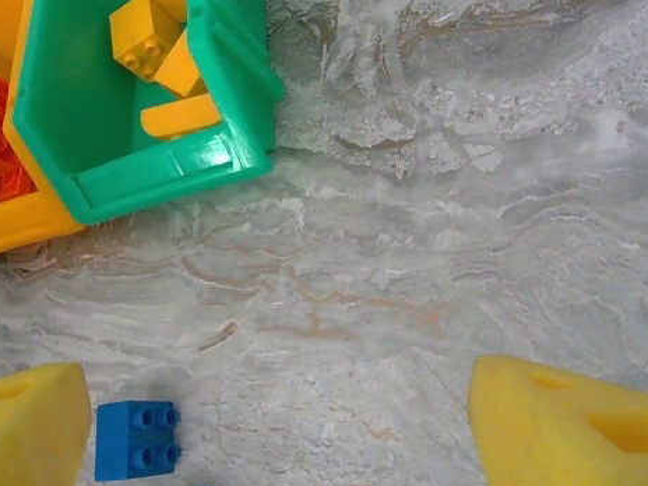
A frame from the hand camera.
Input: Width of the small blue lego at (136, 430) please. Round it.
Output: 4 centimeters.
